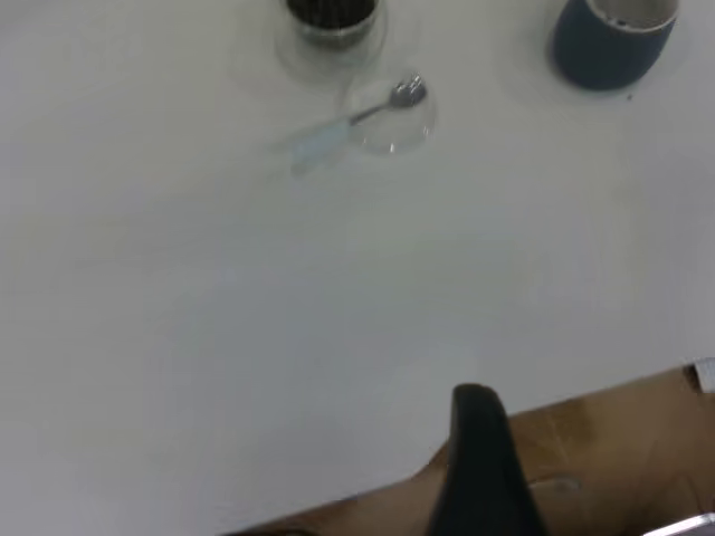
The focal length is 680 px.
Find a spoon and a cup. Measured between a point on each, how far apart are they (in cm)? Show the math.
Spoon: pixel (408, 92), depth ≈ 62.3 cm
Cup: pixel (609, 41), depth ≈ 56.2 cm
Difference in the image plane ≈ 16.1 cm
Depth difference = 62.3 - 56.2 = 6.1 cm
Straight-line distance = √(difference in the image plane² + depth difference²) = √(16.1² + 6.1²) = 17.2 cm
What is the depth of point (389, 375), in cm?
55.5
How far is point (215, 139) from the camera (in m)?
0.611
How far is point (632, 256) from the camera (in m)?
0.584
